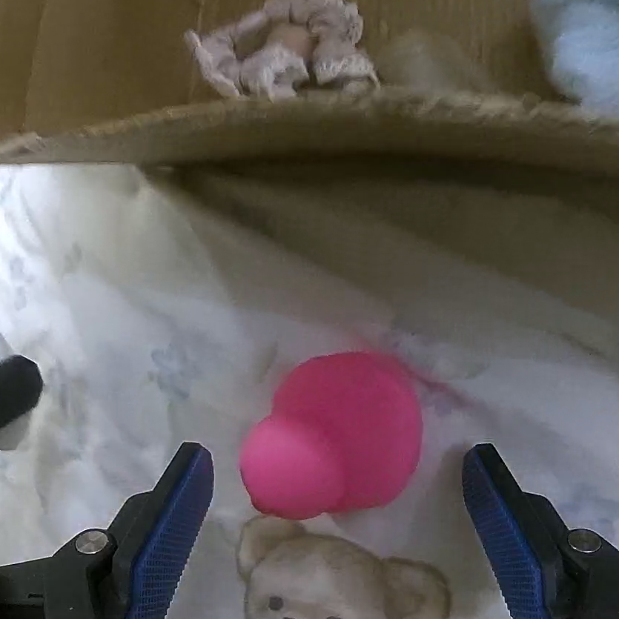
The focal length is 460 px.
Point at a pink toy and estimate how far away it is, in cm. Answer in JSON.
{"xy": [338, 445], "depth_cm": 10.5}
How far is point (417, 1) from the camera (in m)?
0.126
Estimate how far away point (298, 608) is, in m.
0.132
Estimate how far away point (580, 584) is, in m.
0.064
